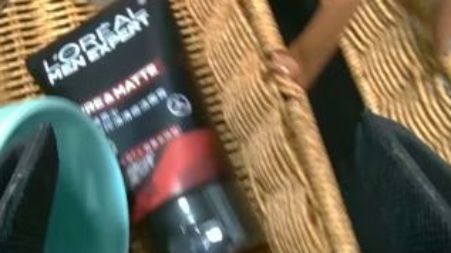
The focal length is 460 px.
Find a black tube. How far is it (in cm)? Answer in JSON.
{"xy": [113, 67], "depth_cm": 20.3}
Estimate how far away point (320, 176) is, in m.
0.163
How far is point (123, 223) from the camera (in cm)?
14.4
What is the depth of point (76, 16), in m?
0.244
